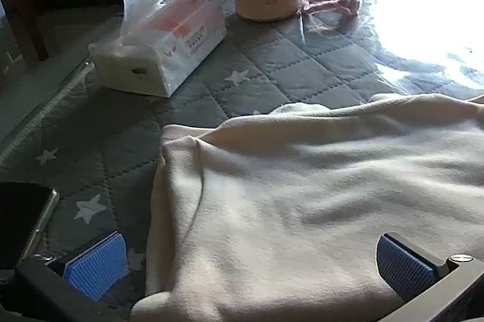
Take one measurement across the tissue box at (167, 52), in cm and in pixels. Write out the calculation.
Real span ≈ 6.9 cm
Opposite edges: (145, 18), (185, 79)
Span in pixels = sqrt((185 - 145)^2 + (79 - 18)^2) = 73 px
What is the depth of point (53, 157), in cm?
31.1
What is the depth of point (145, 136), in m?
0.318
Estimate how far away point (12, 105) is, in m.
1.793
